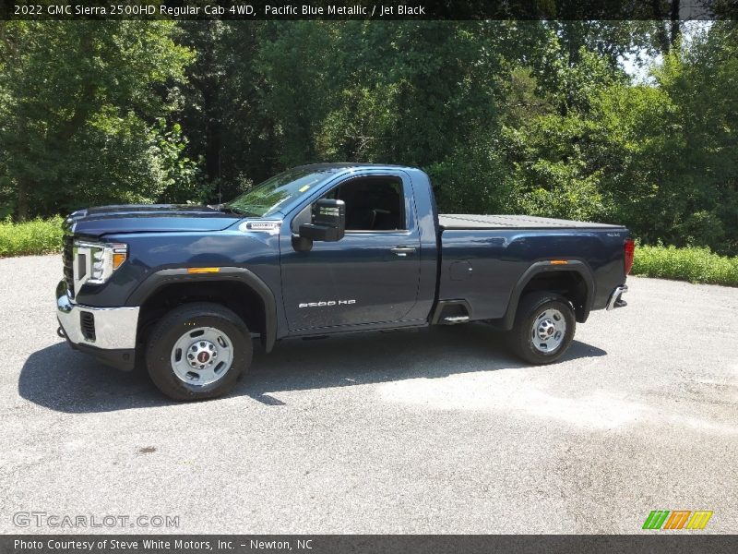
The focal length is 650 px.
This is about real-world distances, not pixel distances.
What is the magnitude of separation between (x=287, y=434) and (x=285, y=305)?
1187 mm

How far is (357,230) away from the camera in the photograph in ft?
19.5

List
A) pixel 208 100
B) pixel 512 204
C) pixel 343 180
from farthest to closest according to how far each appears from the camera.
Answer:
pixel 208 100, pixel 512 204, pixel 343 180

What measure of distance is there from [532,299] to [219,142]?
2896 centimetres

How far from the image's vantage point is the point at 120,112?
20.5 m

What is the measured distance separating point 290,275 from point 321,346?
1950mm

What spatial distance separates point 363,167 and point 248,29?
27.4 metres

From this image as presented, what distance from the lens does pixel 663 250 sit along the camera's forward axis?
49.7ft

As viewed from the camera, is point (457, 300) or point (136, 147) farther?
point (136, 147)

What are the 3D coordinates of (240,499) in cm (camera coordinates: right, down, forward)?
(-75, 129, 375)

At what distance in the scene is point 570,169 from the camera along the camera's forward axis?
20.5 m

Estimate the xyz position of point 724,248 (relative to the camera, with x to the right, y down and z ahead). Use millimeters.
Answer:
(10450, -827, 18984)

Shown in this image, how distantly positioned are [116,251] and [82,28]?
16158 mm

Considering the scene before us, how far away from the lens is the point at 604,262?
701 cm

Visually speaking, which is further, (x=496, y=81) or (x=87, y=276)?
(x=496, y=81)

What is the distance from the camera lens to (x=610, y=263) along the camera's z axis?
23.1ft

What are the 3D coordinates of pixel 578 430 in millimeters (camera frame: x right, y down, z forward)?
(1641, 1201, 5051)

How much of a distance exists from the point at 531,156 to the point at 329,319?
57.6 ft

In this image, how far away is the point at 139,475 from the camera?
3982 millimetres

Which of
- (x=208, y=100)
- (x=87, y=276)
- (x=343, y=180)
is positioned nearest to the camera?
(x=87, y=276)

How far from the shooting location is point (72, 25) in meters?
18.0

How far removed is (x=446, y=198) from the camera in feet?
67.7

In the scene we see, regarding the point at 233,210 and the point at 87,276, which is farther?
the point at 233,210
